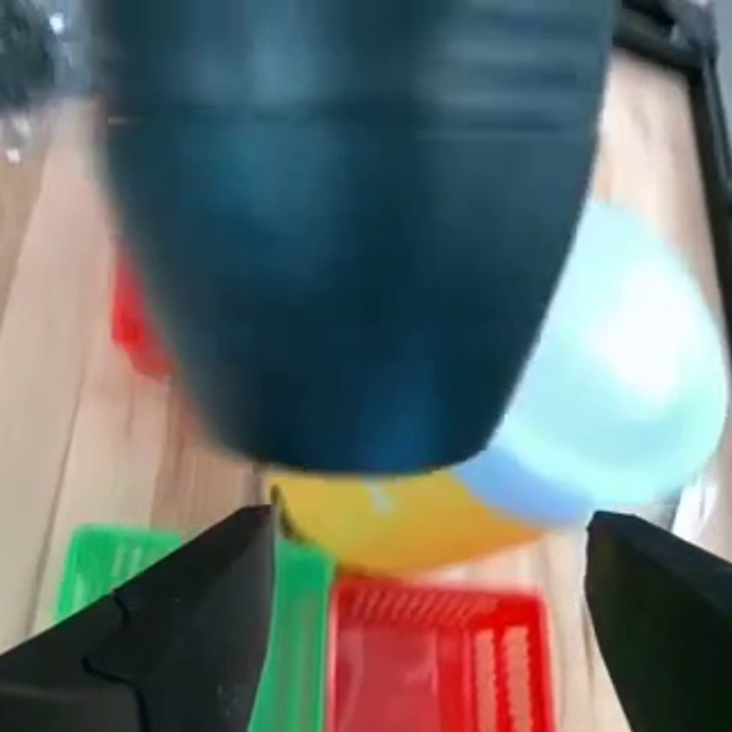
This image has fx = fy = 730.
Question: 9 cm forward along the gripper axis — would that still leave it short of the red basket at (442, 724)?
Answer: yes

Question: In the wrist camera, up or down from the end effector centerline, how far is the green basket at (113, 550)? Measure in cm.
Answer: down: 11.1

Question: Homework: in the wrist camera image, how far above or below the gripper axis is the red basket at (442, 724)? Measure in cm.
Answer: down: 23.2

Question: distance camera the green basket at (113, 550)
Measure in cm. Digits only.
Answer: 31.2

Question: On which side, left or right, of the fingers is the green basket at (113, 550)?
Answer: left

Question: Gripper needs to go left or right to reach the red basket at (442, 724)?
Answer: right

